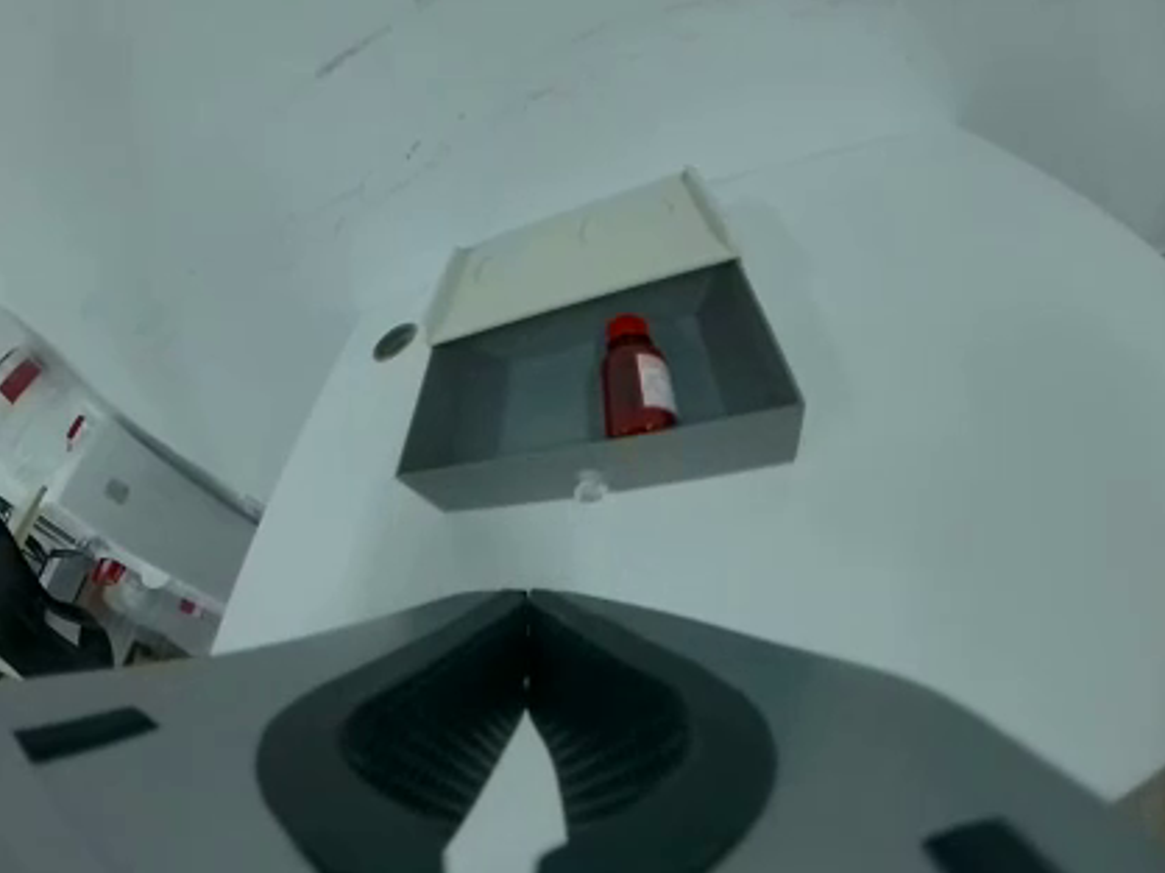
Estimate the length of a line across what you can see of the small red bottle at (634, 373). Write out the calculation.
Physical size ~ 4.0 cm
Edge pixels: (600, 376), (667, 372)
Size in the image = sqrt((667 - 600)**2 + (376 - 372)**2) = 67 px
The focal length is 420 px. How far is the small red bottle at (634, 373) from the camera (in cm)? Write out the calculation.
Distance = focal length * physical size / size in the image = 420 * 4.0 / 67 = 25.1 cm
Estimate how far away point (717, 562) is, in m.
0.191
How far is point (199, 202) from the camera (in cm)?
49.0
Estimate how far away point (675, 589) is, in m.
0.191
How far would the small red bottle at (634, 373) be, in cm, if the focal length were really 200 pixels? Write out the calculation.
Distance = focal length * physical size / size in the image = 200 * 4.0 / 67 = 11.9 cm
